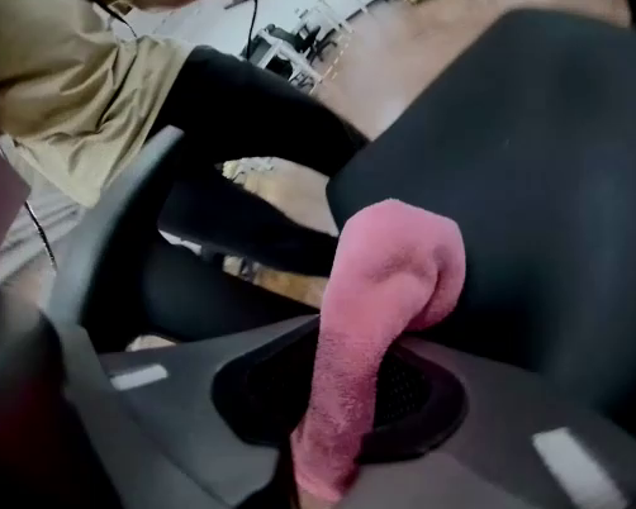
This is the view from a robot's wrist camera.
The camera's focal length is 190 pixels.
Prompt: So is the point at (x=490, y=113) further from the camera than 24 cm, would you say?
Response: No

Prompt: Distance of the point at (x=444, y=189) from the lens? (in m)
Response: 0.146

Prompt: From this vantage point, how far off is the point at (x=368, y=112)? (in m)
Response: 1.009

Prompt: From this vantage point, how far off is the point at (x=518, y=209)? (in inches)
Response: 3.7

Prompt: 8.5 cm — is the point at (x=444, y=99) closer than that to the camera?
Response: No

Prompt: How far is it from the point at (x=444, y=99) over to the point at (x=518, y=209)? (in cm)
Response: 16.7

